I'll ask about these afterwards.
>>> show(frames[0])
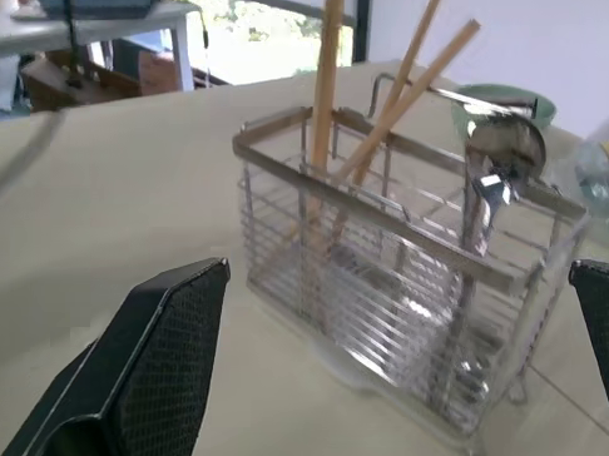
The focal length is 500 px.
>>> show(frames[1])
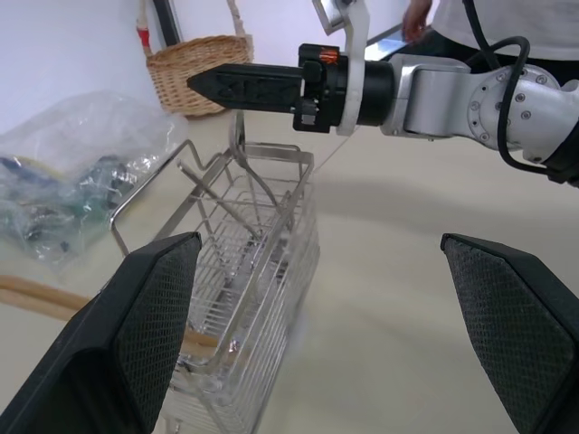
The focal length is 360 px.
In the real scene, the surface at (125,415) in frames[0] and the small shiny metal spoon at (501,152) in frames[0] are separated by 23 cm, point to point.
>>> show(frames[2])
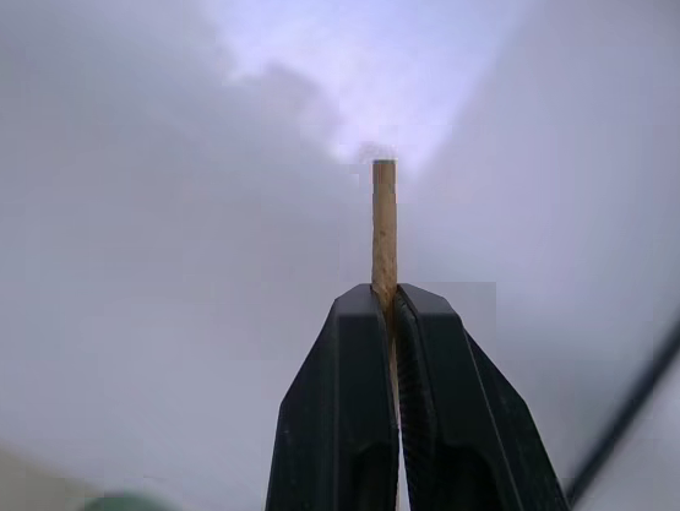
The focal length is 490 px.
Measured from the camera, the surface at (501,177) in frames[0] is 25 cm away.
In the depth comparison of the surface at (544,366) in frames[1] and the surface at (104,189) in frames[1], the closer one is the surface at (544,366) in frames[1].
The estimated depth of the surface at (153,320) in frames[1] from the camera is 7 cm.
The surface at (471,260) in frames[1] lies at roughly 9 cm from the camera.
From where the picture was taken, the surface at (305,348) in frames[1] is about 32 cm away.
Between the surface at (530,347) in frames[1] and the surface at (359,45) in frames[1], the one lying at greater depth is the surface at (359,45) in frames[1].
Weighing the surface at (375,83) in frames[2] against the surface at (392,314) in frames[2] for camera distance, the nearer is the surface at (392,314) in frames[2].
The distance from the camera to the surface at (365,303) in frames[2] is 8 cm.
